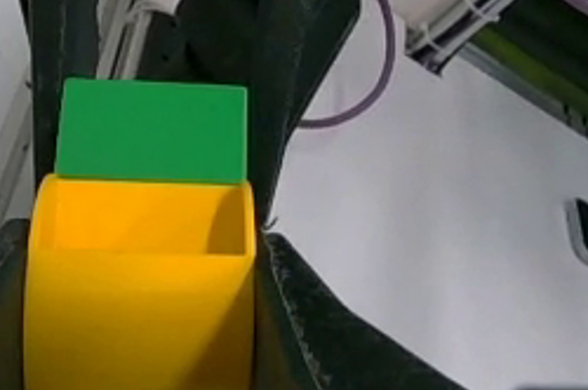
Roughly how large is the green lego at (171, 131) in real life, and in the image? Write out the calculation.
True size ≈ 3.1 cm
Edge pixels: (59, 127), (244, 135)
Apparent size = √((244 - 59)² + (135 - 127)²) = 185 px
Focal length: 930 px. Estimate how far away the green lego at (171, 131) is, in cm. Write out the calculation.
Distance = focal length × true size / apparent size = 930 × 3.1 / 185 = 15.6 cm
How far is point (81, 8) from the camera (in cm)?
18.0
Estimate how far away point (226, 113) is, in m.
0.157
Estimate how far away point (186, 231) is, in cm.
14.5
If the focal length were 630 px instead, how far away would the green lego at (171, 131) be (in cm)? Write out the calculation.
Distance = focal length × true size / apparent size = 630 × 3.1 / 185 = 10.6 cm
